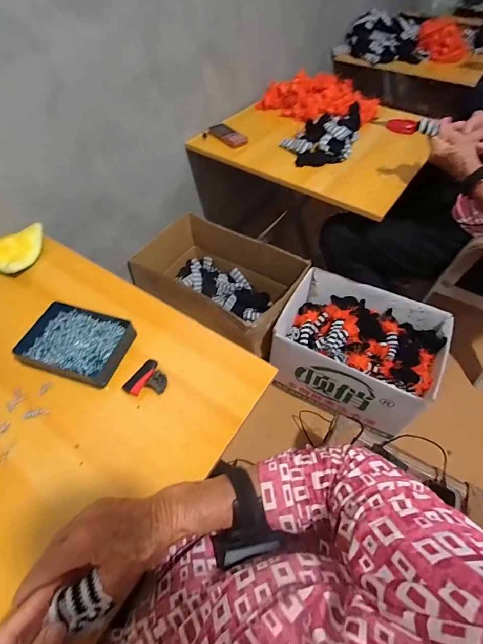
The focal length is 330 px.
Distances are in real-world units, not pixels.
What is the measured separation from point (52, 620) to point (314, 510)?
0.808 ft

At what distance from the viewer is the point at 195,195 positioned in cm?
111.0

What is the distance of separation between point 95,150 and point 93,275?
0.299m

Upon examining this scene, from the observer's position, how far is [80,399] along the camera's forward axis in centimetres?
46.5

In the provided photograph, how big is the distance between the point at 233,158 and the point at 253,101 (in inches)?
15.37

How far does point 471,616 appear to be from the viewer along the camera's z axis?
173 millimetres

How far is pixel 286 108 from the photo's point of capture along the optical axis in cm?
105.7

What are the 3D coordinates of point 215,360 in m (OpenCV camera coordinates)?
(-0.039, 0.057, 0.496)

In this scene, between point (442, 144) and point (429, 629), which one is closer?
point (429, 629)

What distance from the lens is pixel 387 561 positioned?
23.8 centimetres

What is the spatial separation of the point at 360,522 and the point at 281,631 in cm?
9.7

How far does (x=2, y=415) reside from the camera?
45.1 cm

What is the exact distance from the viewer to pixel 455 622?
6.98 inches

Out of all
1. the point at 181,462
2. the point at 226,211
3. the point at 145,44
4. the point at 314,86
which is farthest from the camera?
the point at 226,211

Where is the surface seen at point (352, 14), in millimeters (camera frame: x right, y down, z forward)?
(501, -1395, 1461)

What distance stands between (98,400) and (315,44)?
1.574m

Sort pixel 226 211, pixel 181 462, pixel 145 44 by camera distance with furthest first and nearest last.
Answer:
pixel 226 211 > pixel 145 44 > pixel 181 462

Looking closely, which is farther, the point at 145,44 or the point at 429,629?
the point at 145,44

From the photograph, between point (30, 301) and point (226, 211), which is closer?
point (30, 301)

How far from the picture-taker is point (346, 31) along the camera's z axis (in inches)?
58.38

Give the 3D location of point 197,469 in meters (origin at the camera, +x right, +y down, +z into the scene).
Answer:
(-0.055, 0.185, 0.418)

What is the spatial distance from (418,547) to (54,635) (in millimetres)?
293

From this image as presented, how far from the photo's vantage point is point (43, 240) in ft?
2.133
